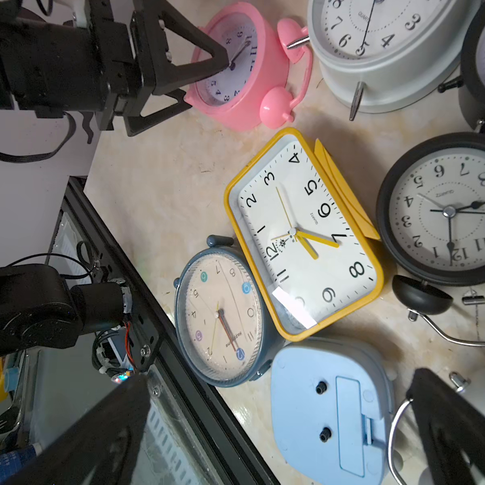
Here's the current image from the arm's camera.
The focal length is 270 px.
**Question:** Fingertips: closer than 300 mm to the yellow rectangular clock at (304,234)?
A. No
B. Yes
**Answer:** B

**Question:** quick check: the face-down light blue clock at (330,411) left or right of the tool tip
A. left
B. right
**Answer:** B

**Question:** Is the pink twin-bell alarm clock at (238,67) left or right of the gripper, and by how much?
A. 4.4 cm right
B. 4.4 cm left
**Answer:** B

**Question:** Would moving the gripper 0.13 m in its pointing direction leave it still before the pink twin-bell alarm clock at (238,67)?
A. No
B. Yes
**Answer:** B

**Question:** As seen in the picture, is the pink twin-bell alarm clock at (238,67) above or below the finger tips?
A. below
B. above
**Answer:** B

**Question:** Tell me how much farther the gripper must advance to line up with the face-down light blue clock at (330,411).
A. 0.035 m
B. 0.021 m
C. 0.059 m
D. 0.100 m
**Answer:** C

